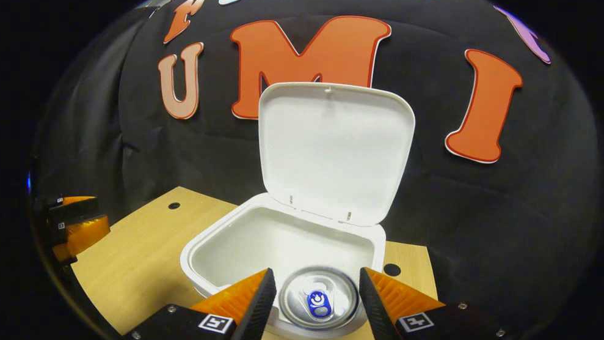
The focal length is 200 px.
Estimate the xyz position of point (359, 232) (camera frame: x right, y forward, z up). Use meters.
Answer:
(0.074, 0.233, -0.090)

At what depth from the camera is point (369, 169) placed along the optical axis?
0.672ft

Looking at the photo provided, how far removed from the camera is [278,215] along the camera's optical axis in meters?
0.282

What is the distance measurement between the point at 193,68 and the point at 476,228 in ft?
3.071

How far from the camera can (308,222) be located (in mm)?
262

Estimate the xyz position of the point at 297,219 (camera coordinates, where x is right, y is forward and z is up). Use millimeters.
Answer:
(-7, 269, -79)

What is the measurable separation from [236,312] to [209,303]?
19mm

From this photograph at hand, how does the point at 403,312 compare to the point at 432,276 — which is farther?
the point at 432,276

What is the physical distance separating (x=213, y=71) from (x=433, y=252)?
875mm

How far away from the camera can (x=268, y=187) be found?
28.5 cm

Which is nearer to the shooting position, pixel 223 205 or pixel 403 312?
pixel 403 312

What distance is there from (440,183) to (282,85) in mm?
395

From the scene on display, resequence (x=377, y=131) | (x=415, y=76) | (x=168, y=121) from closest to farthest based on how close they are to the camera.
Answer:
(x=377, y=131) → (x=415, y=76) → (x=168, y=121)

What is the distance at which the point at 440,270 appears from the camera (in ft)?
1.494

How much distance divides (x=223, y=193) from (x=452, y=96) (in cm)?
74.7

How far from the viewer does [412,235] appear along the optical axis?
475 mm

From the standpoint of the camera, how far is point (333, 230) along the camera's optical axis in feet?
0.819

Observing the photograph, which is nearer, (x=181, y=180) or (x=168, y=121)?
(x=168, y=121)

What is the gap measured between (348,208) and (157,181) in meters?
0.907

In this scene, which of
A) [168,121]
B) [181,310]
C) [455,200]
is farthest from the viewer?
[168,121]

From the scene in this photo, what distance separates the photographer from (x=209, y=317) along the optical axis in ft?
0.191

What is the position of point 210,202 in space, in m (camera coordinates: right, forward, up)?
(-0.364, 0.702, -0.137)

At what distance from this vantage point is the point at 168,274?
38.0 centimetres
